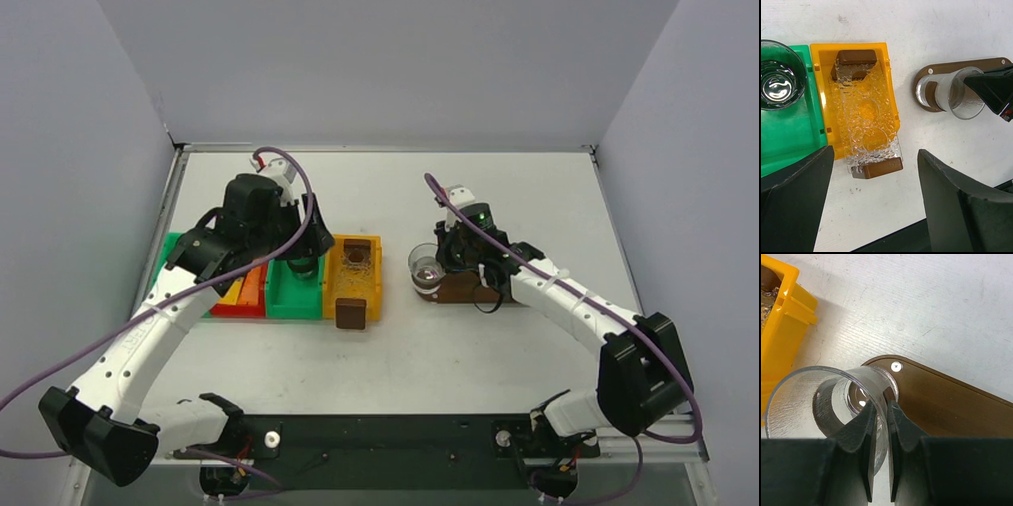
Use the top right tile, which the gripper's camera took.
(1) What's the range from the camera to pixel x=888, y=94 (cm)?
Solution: 33.6 cm
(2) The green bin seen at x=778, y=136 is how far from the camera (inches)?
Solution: 13.3 in
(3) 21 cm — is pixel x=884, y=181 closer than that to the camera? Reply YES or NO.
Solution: NO
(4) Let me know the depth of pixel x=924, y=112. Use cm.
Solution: 46.0 cm
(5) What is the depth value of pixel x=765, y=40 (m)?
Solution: 0.233 m
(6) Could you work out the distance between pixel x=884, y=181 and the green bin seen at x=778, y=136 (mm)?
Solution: 219 mm
